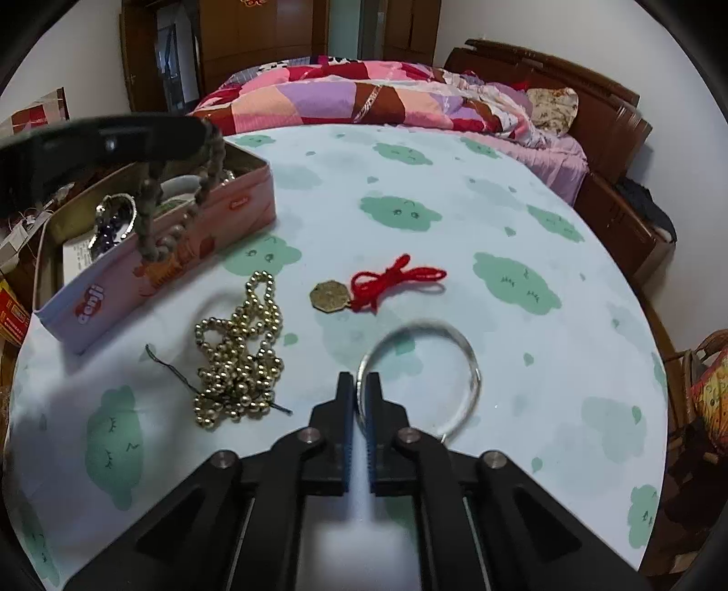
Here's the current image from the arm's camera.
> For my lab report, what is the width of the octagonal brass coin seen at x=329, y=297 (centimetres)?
~2.3 centimetres
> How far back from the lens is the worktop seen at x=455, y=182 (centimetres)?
~24.9 centimetres
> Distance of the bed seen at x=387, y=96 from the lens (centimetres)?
~75.2 centimetres
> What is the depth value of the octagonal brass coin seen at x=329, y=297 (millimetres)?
~162 millimetres
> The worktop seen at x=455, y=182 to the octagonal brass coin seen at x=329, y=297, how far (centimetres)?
~19.0 centimetres
